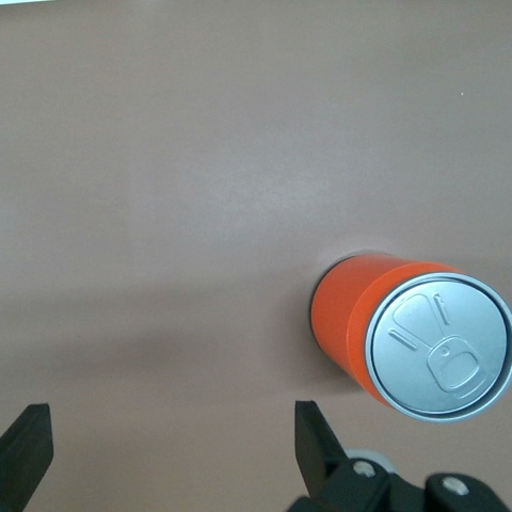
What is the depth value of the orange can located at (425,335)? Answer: roughly 44.3 cm
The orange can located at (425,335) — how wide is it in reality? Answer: roughly 16.6 cm
